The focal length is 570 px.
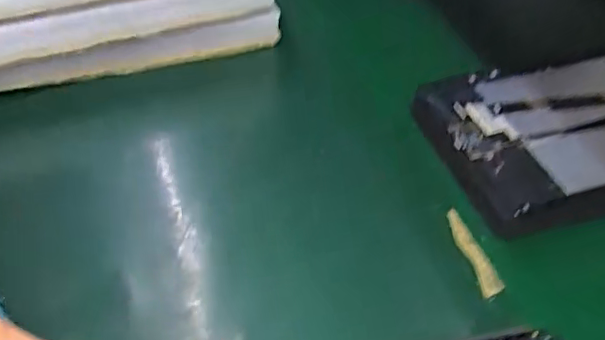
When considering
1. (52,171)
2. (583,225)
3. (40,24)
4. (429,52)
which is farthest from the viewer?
(429,52)

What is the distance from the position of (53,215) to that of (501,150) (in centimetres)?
40.5

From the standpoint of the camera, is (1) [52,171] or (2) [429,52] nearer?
(1) [52,171]

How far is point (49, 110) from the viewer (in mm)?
518

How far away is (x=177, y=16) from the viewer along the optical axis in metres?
0.505

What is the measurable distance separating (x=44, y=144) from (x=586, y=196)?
1.497 ft

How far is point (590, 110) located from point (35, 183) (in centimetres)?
48.6

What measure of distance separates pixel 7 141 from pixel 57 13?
0.133 m

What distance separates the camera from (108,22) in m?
0.489

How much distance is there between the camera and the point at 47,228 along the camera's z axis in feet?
1.741

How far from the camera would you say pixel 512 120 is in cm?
45.0

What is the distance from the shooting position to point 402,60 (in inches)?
25.60

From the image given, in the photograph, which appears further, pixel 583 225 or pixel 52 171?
pixel 52 171

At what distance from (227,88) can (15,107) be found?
19.8cm

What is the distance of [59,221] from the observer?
535 millimetres

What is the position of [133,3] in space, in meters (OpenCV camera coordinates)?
(-0.145, -0.139, 0.485)

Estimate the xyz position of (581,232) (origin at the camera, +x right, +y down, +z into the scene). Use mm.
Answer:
(194, 46, 412)

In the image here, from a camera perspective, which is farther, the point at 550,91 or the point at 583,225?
the point at 550,91

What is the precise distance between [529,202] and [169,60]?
0.335 metres

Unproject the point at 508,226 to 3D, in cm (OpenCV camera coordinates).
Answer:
(13.7, 4.0, 39.1)

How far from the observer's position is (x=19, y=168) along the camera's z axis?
1.711ft

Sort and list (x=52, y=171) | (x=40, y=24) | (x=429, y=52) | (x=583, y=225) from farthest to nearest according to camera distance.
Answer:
(x=429, y=52) > (x=52, y=171) > (x=40, y=24) > (x=583, y=225)

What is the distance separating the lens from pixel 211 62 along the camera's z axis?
54.5cm
